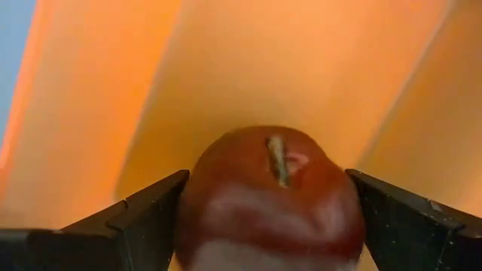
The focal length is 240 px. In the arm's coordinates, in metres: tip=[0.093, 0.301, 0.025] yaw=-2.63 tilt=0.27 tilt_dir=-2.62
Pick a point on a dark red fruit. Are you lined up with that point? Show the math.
Dark red fruit: at (272, 199)
Where the gripper would land: (265, 178)
Error right in the image ≈ -0.011 m, ignoring height (the point only appears right of the landing spot because of the viewpoint)
Error up in the image ≈ 0.013 m, ignoring height (the point only appears below the landing spot because of the viewpoint)
Image right, in the arm's axes = (cos(yaw), sin(yaw)) = (cos(-2.63), sin(-2.63)) = (-0.872, -0.490)
Image up, in the arm's axes = (-sin(yaw), cos(yaw)) = (0.490, -0.872)
Move = error right × image right + error up × image up = -0.011 × (-0.872, -0.490) + 0.013 × (0.490, -0.872) = (0.016, -0.006) m
Target = tip + move = (0.093, 0.301) + (0.016, -0.006) = (0.109, 0.295) m
Length of the move = √(0.016² + (-0.006)²) = 0.017 m
Lined up (within 0.02 m)? 0.017 < 0.02, so yes
